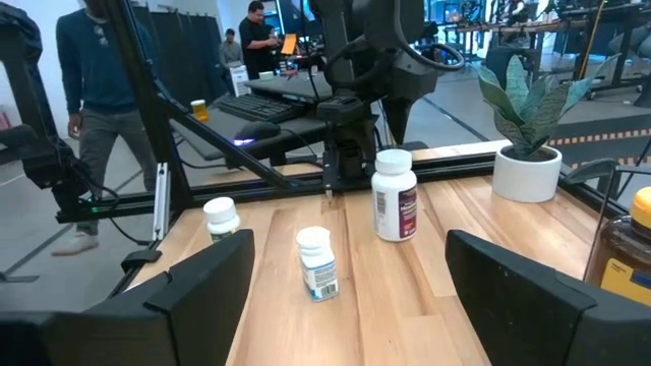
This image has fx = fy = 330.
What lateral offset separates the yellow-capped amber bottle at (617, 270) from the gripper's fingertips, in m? right 0.189
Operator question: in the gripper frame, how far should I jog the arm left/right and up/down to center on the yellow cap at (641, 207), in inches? right 7.7, down 1.3
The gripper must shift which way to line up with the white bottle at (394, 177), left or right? right
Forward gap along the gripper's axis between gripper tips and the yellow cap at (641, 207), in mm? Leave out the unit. 98
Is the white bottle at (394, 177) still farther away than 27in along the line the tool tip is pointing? no
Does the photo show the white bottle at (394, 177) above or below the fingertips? above
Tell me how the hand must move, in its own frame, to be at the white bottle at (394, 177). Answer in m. right 0.088, down 0.096, forward 0.341
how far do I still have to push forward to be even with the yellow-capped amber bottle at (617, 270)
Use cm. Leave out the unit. 9.1
